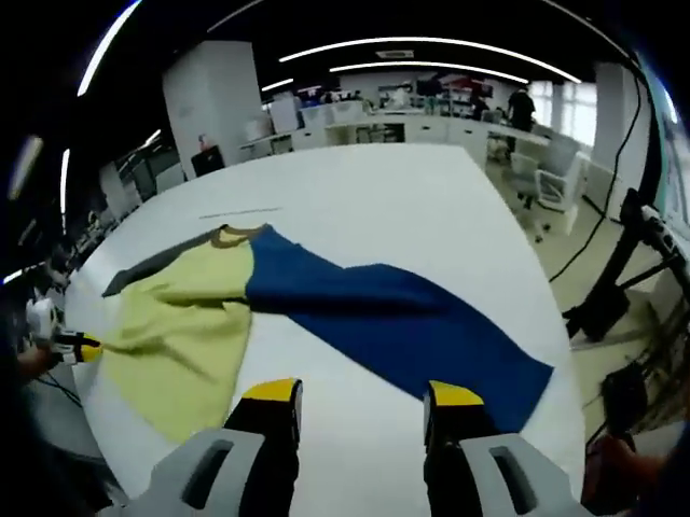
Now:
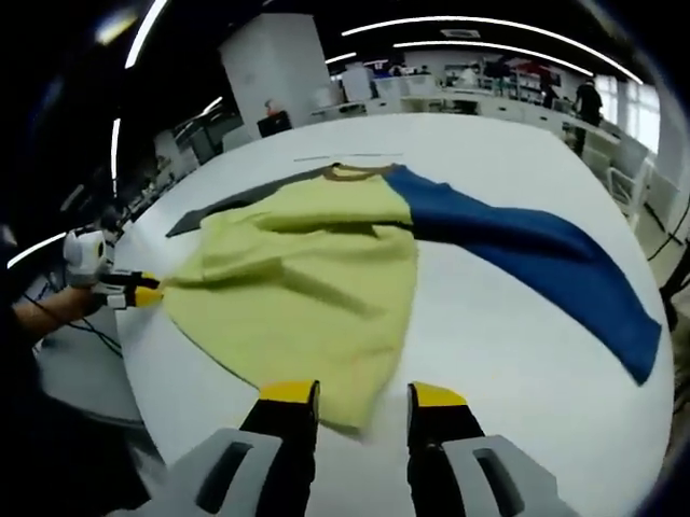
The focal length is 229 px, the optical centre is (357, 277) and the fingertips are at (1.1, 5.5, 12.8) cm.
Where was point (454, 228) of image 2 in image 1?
[281, 300]
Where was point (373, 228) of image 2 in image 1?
[223, 305]
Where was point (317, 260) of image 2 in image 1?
[184, 336]
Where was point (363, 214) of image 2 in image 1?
[216, 293]
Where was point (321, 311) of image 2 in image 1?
[187, 379]
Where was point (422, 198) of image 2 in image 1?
[267, 267]
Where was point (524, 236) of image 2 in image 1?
[347, 300]
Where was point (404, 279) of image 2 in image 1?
[234, 354]
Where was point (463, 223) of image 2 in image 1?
[288, 295]
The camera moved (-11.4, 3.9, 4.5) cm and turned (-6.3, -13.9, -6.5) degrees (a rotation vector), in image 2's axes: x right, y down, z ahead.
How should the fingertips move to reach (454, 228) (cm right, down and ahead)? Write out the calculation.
Match in image 1: (281, 300)
Lens distortion: too large to triangulate
Estimated depth ≈ 19.9 cm
Right of the camera ≈ 9.1 cm
Down from the camera ≈ -4.6 cm
Offset = (right, down, depth) − fingertips = (9.1, -4.6, 19.9) − (1.1, 5.5, 12.8) = (8.0, -10.1, 7.1) cm
Between the fingers? no
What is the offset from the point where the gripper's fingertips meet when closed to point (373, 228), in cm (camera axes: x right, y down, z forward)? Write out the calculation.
Match in image 1: (223, 305)
Lens distortion: too large to triangulate
Estimated depth ≈ 22.3 cm
Right of the camera = (x − centre x) × depth ÷ focal length = (373 − 357) × 22.3 ÷ 229 = 1.6 cm
Down from the camera = (y − centre y) × depth ÷ focal length = (228 − 277) × 22.3 ÷ 229 = -4.8 cm
Offset = (right, down, depth) − fingertips = (1.6, -4.8, 22.3) − (1.1, 5.5, 12.8) = (0.5, -10.3, 9.5) cm
Between the fingers? no
